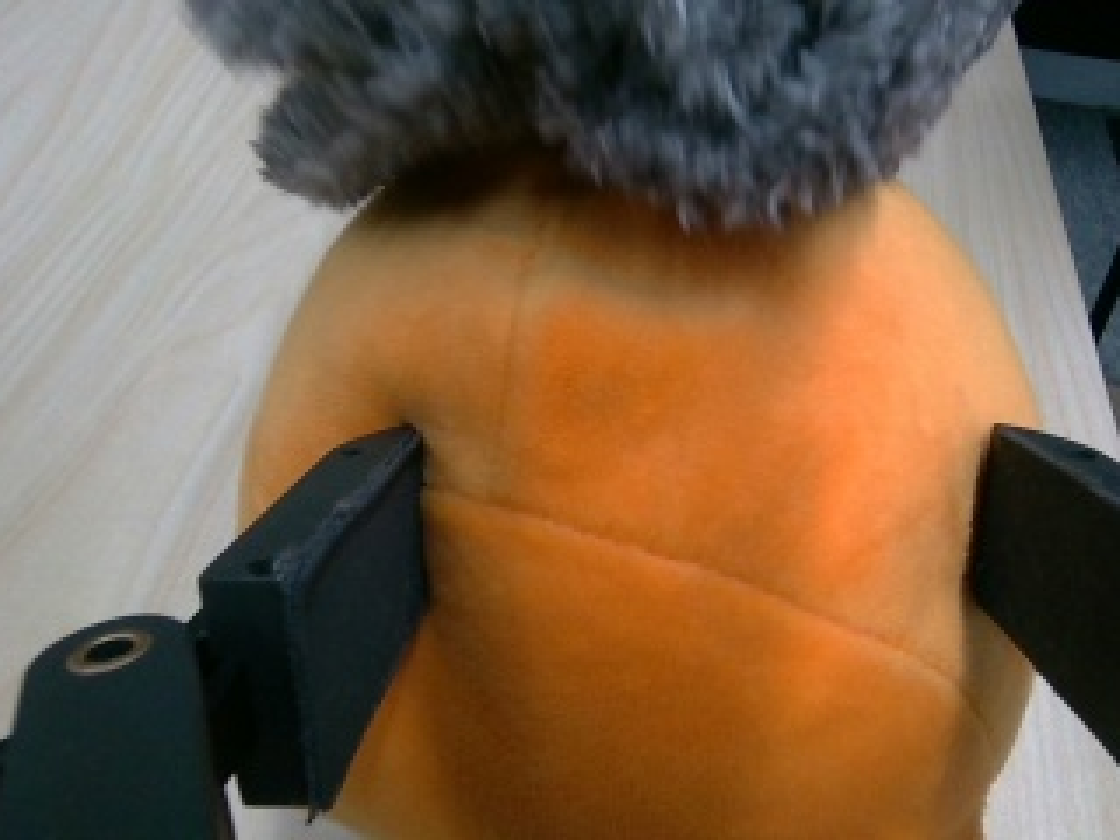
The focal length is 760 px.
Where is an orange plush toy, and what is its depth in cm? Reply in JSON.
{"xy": [645, 292], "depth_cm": 7.9}
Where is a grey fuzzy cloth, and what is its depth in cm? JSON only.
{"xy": [733, 106], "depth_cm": 8.3}
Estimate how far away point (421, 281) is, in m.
0.084
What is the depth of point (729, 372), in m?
0.080
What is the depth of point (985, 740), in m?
0.092
